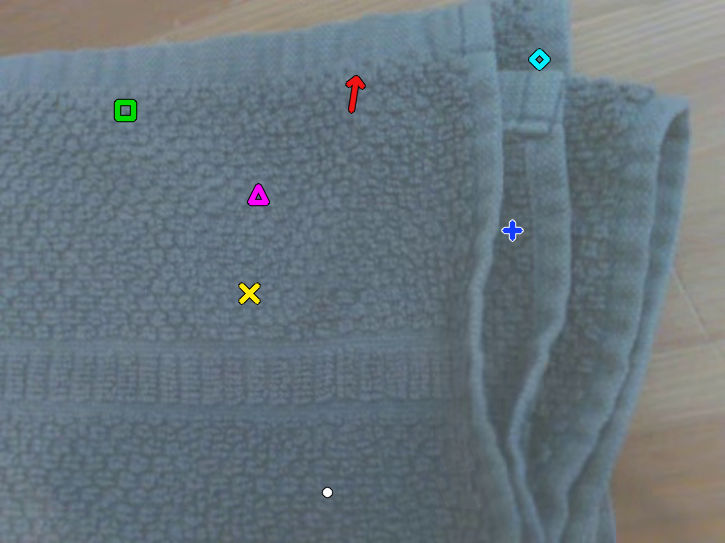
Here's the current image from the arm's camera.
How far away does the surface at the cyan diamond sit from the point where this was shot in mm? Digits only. 166
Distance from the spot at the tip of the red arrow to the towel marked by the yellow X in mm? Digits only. 61
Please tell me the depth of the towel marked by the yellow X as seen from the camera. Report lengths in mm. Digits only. 181
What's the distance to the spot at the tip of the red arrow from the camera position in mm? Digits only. 169
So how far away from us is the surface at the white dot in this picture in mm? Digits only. 177
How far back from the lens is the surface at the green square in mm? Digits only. 178
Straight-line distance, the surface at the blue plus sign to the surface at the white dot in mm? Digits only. 80
